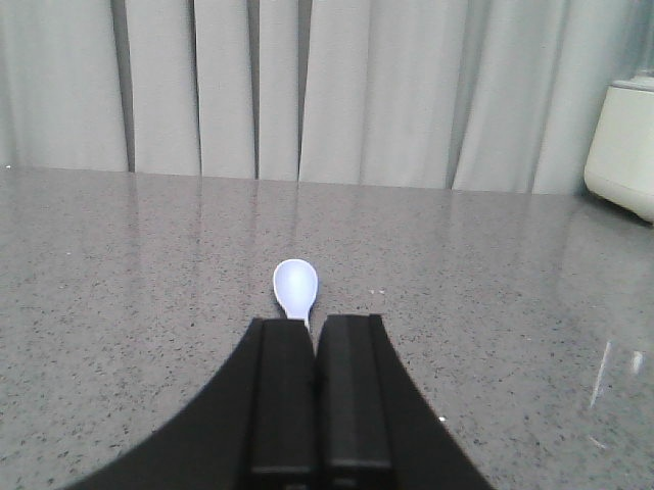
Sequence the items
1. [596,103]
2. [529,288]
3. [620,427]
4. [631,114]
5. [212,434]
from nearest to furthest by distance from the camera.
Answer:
[212,434], [620,427], [529,288], [631,114], [596,103]

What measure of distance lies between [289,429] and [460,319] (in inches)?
13.78

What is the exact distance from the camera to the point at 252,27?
676 mm

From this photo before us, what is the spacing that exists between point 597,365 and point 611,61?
1.726ft

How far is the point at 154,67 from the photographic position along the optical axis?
0.68 meters

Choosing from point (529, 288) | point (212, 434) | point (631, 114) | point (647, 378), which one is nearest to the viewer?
point (212, 434)

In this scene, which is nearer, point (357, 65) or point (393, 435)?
point (393, 435)

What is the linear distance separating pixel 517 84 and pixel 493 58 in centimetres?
5.6

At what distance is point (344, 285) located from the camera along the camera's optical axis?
17.43 inches

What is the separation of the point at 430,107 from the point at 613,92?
0.24 m

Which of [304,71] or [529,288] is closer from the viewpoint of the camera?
[529,288]

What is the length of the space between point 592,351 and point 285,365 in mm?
353

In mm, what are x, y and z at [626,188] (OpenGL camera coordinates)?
(399, 46, -650)

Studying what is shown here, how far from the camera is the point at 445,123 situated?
735 mm

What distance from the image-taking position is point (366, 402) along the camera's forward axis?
0.266 feet

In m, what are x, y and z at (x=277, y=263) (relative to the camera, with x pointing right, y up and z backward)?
(-0.035, -0.037, -0.475)

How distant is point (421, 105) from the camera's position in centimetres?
72.7

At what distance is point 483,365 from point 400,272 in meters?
0.15

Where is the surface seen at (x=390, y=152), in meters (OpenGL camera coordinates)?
(0.114, 0.108, -0.758)

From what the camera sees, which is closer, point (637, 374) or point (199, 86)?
point (637, 374)

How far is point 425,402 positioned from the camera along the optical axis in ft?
0.27

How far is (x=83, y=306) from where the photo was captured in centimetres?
38.3

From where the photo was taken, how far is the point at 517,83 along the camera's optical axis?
723 millimetres
